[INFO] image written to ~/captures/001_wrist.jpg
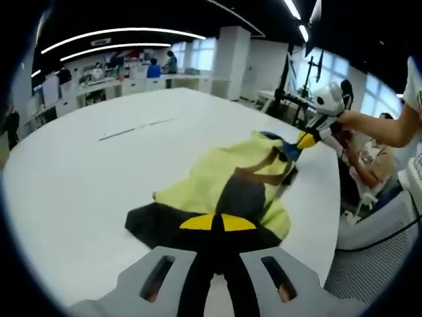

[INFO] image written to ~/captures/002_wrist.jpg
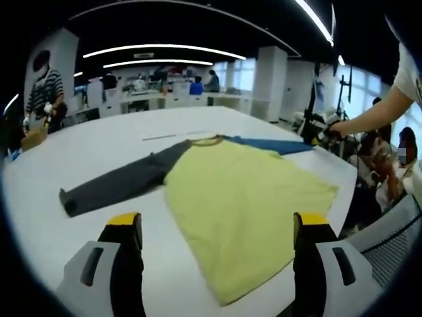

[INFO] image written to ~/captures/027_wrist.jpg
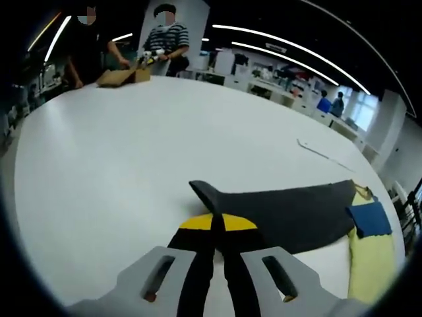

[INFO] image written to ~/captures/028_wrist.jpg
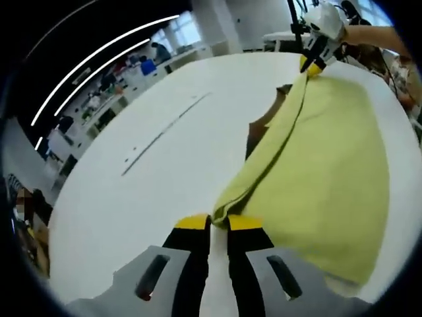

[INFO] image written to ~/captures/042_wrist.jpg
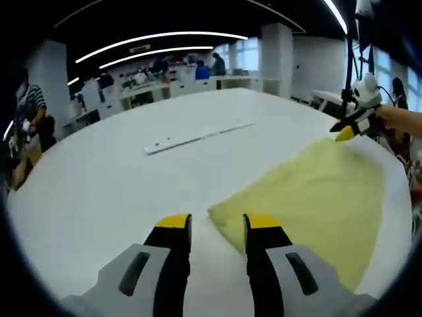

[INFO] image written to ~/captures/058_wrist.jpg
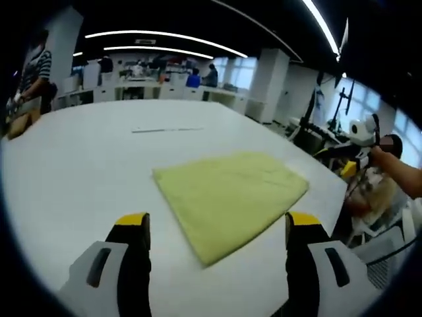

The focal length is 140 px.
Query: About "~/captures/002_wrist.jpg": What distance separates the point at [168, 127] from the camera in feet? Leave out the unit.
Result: 1.9
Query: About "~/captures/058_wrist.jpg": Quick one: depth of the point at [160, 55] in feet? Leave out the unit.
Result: 14.0
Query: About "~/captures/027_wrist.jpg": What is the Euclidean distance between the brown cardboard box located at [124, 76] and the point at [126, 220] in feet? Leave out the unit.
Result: 2.9
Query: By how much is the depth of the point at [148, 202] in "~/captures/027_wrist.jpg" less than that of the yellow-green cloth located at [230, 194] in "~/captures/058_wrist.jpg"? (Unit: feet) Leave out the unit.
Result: 0.4
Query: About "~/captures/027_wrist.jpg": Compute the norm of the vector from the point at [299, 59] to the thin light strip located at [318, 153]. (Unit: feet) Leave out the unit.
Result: 18.5
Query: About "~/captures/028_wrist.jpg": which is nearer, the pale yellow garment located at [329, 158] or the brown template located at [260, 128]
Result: pale yellow garment
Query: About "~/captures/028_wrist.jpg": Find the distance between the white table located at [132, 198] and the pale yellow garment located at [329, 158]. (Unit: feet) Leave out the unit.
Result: 0.9
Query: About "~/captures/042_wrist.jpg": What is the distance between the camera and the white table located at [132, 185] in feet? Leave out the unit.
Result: 0.7
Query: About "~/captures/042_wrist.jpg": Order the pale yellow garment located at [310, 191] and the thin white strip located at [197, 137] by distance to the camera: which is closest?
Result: pale yellow garment
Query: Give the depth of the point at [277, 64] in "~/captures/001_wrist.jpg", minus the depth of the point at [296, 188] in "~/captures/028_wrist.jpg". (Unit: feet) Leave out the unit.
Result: 10.4
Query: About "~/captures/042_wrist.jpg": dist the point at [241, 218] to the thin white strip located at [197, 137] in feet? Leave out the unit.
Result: 0.7
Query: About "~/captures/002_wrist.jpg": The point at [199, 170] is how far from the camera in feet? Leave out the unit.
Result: 1.1
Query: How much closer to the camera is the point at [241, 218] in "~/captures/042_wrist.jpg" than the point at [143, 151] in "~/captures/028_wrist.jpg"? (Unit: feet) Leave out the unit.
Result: 0.4
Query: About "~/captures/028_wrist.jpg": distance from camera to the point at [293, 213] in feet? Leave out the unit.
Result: 0.3
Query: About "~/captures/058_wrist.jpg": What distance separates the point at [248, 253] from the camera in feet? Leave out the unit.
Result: 0.6
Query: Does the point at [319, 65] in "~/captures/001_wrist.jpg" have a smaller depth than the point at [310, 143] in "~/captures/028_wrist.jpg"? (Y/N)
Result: N
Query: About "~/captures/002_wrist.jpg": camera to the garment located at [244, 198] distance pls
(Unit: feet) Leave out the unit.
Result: 0.8
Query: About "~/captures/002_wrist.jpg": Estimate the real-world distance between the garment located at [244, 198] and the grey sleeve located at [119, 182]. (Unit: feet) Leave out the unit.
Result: 0.9
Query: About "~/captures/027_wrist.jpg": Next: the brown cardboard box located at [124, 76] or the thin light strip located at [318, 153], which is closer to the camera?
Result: thin light strip
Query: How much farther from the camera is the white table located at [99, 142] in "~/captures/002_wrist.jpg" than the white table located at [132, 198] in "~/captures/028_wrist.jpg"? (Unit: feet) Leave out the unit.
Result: 0.8
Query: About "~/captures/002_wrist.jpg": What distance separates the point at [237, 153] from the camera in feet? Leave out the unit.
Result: 1.4
